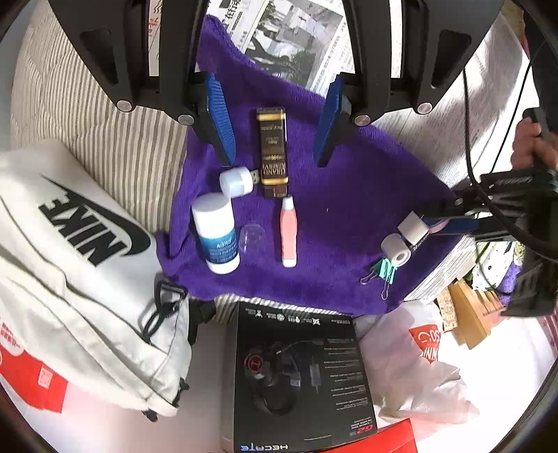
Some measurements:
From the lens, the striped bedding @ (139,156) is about 0.174 m away.
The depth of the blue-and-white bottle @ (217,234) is 0.181 m.
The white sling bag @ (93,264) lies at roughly 0.131 m from the camera.
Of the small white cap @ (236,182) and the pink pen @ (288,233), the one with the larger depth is the pink pen.
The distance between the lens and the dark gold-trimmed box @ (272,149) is 0.167 m.
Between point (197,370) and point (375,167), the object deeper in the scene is point (197,370).
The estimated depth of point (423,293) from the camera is 0.349 m.
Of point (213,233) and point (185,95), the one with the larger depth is point (213,233).
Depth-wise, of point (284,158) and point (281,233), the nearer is point (284,158).
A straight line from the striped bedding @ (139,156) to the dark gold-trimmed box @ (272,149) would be 0.131 m long.
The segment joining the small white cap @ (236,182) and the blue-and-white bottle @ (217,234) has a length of 0.049 m.
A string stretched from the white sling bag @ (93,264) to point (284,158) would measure 0.189 m.
